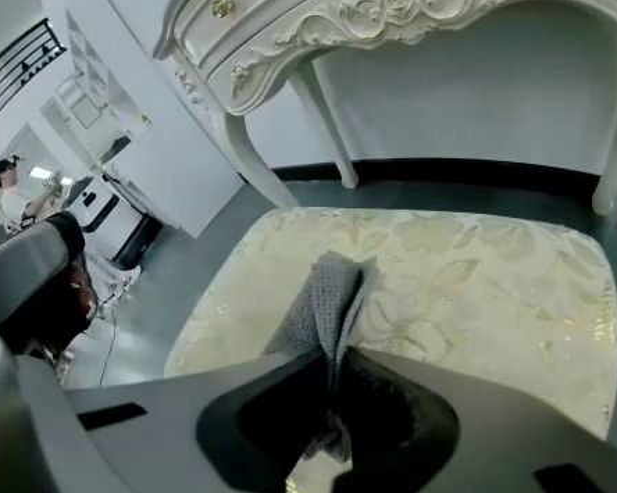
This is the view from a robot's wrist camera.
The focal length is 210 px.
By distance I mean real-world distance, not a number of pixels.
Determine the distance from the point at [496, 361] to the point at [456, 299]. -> About 3.7 cm, straight-line.
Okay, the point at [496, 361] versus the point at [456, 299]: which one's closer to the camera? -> It's the point at [496, 361].
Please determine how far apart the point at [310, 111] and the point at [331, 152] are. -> roughly 17.5 cm
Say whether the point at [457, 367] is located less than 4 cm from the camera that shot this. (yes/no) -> no
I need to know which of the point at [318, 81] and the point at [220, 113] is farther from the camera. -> I'd go with the point at [318, 81].
